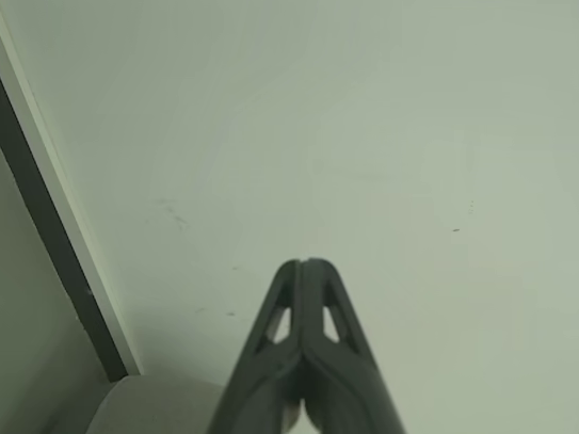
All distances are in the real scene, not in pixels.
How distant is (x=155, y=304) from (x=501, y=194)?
40.0 centimetres

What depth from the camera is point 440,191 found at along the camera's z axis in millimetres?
459

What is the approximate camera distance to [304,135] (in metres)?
0.467

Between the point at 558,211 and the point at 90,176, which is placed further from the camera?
the point at 90,176

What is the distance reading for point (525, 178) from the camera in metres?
0.426

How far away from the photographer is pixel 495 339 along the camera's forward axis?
1.683 ft

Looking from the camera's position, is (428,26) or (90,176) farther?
(90,176)

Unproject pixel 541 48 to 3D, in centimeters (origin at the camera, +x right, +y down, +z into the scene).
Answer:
(18.4, -12.3, 38.3)

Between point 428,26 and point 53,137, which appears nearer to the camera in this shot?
point 428,26

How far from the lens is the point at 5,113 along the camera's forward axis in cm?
51.3

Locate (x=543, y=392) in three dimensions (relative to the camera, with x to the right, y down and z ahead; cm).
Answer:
(27.6, 19.0, 54.0)

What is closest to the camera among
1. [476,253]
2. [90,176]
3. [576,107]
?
[576,107]

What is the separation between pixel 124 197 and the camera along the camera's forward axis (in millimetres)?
545

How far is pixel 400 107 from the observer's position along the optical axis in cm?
43.9

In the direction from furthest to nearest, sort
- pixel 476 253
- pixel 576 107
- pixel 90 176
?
pixel 90 176 > pixel 476 253 > pixel 576 107

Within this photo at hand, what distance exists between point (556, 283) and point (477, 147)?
0.148 m

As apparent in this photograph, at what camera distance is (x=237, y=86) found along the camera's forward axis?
1.518 feet

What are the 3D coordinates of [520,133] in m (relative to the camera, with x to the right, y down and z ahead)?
(0.183, -0.065, 0.409)

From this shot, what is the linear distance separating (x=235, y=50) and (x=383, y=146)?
5.90 inches

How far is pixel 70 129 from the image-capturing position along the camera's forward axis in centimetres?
52.2

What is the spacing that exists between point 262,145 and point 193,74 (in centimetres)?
8.6

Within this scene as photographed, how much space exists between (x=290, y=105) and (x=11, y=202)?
31.0cm

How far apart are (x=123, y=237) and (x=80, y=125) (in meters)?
0.126
